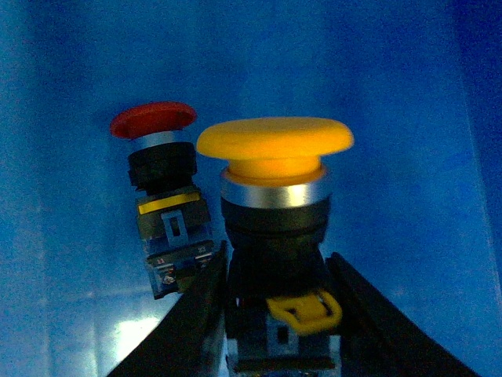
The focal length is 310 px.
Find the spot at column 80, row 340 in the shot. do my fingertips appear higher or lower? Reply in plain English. The fingertips are higher in the shot.
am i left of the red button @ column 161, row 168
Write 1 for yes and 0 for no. 0
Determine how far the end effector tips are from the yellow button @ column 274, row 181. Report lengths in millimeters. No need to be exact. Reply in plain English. 34 mm away.
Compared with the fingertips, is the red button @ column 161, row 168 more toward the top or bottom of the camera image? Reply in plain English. The red button @ column 161, row 168 is nearer the top of the camera image than the fingertips.
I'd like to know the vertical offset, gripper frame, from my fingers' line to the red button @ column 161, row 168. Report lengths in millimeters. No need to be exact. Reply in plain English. 10 mm up in the wrist view.
